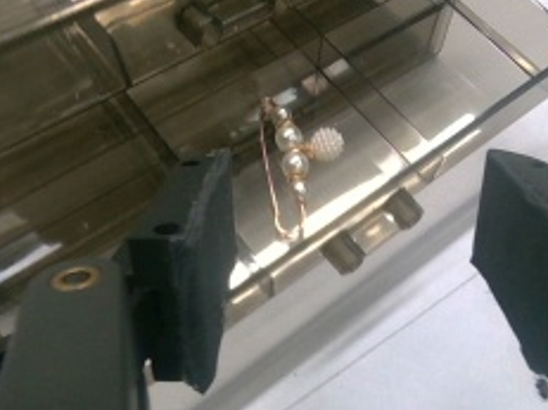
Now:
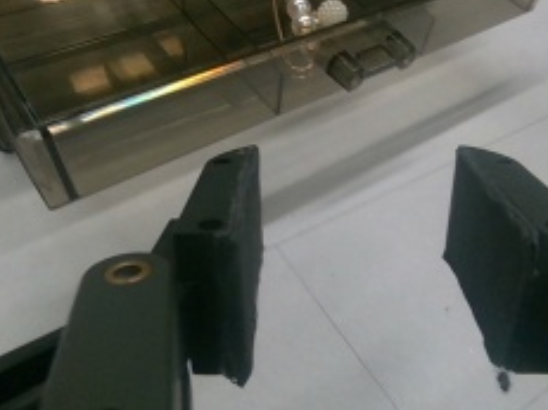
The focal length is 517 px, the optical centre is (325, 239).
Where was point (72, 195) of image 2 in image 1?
out of view
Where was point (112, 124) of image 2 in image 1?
hidden
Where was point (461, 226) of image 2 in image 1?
on the gripper
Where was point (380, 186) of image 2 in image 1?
[388, 324]
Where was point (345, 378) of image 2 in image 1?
out of view
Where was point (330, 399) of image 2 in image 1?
out of view
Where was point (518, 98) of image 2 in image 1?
hidden
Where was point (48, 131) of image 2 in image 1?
out of view
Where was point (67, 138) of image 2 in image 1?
out of view
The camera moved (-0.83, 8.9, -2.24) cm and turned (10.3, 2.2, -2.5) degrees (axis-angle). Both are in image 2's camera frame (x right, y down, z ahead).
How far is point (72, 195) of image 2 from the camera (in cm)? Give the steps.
Same point in image 1: out of view, so can't triangulate
Estimated depth ≈ 14.7 cm
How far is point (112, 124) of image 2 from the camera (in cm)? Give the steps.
Same point in image 1: hidden, so can't triangulate
Estimated depth ≈ 13.8 cm
